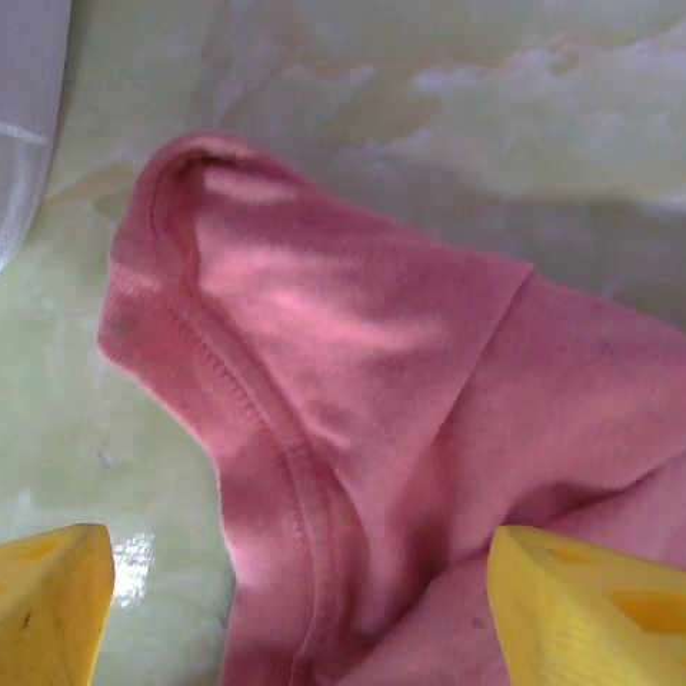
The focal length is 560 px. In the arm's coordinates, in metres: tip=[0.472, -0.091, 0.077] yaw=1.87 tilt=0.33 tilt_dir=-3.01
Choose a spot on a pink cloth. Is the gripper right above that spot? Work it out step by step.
Pink cloth: at (393, 393)
Where the gripper would land: (290, 428)
Gap right in the image ~ 0.024 m
Gap up in the image ~ 0.010 m
Image right, in the arm's axes = (cos(yaw), sin(yaw)) = (cos(1.87), sin(1.87)) = (-0.295, 0.956)
Image up, in the arm's axes = (-sin(yaw), cos(yaw)) = (-0.956, -0.295)
Move = gap right * image right + gap up * image up = 0.024 * (-0.295, 0.956) + 0.010 * (-0.956, -0.295) = (-0.017, 0.020) m
Goal = tip + move = (0.472, -0.091) + (-0.017, 0.020) = (0.455, -0.071) m
Length of the move = sqrt((-0.017)**2 + 0.020**2) = 0.026 m
Lined up (within 0.02 m)? 0.026 >= 0.02, so no
